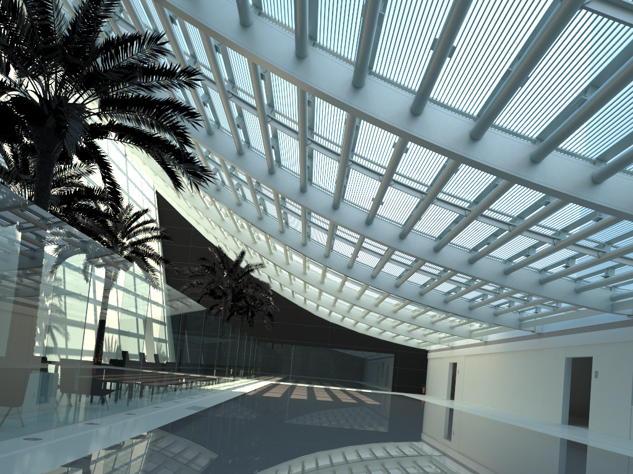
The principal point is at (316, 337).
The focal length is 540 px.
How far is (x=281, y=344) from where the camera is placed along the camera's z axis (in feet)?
123

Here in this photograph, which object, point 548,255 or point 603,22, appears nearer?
point 548,255

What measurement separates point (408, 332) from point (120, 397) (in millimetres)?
24474

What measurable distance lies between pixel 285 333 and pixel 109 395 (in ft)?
98.0

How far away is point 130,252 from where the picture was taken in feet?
64.7

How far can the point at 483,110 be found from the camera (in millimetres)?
7902

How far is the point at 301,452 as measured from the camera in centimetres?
727

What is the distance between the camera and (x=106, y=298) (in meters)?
8.42

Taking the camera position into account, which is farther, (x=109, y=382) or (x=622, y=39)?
(x=622, y=39)

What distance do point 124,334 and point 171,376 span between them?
3707mm

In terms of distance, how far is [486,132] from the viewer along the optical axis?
800cm

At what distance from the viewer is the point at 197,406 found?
41.5ft

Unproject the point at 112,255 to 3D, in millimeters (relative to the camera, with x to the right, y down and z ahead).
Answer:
(-3227, -1300, 8538)

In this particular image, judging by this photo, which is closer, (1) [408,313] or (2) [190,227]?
(1) [408,313]

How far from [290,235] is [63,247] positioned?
13767mm

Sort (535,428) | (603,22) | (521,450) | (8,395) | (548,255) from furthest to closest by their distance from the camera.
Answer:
(603,22) → (535,428) → (548,255) → (521,450) → (8,395)

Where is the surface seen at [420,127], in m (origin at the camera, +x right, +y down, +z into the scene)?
(1.53, -3.11, 7.99)

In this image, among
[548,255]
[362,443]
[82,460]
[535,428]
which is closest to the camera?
[82,460]

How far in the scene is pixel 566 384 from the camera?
1809cm

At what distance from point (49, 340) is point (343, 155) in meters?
6.54

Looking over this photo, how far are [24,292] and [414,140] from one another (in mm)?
5741

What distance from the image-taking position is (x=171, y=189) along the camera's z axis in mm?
32500

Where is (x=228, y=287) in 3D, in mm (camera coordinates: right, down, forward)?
(-4428, -2478, 27091)
